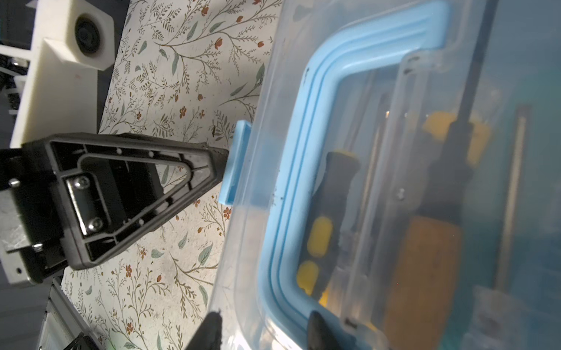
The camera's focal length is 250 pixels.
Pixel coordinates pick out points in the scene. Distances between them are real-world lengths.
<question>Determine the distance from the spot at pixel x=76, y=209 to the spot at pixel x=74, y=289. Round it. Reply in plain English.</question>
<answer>I'd say 20 inches.</answer>
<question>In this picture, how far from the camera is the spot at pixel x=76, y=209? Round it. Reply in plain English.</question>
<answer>Looks like 5 inches.</answer>
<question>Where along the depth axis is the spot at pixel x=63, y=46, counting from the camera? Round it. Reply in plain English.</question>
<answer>Close to 5 inches.</answer>
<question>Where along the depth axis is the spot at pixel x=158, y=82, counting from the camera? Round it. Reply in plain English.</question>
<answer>Its depth is about 17 inches.</answer>
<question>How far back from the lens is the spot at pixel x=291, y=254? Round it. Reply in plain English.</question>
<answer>I'd say 4 inches.</answer>
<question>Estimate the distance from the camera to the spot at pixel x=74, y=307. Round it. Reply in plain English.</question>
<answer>The spot at pixel x=74, y=307 sits about 18 inches away.</answer>
